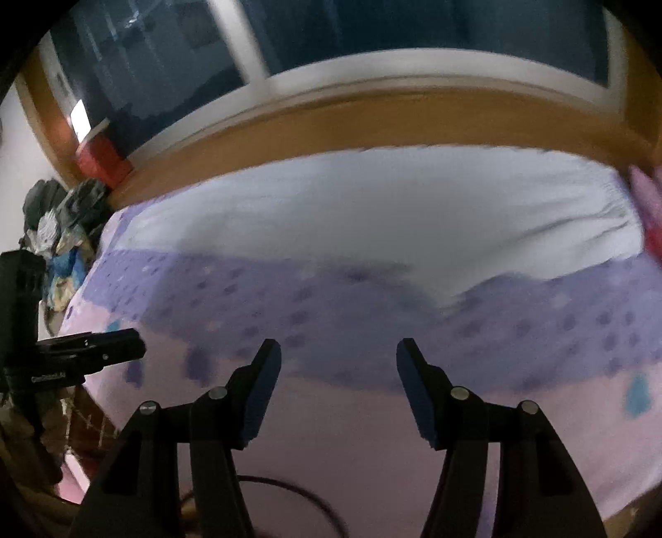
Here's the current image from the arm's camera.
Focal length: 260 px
What's the depth of the spot at pixel [267, 275] in this frame? Measure in centimeters. The depth is 23.6 cm.
please estimate depth for the spot at pixel [178, 305]
Measure in centimeters. It's roughly 25.2 cm from the lens.
Find out if the spot at pixel [523, 368] is farther than 7 cm from the camera
(Y/N) Y.
Check if the spot at pixel [155, 386] is closer to camera than the spot at pixel [262, 379]. (Y/N) N.
is the spot at pixel [406, 287] closer than 8.4 cm to the camera
(Y/N) N.
What is the distance between the camera and the spot at pixel [305, 415]? Measure in centimeters. Looks like 15.2 cm.
